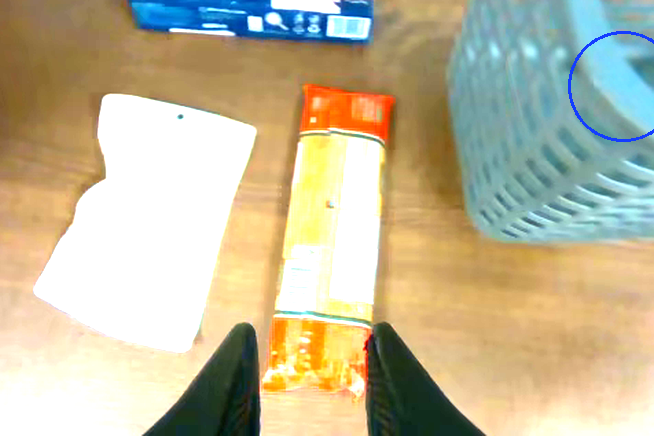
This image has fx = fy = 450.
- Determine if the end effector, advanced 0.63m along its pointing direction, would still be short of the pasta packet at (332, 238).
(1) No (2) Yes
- 1
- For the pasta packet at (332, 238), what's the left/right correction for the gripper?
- Right: 0.002m
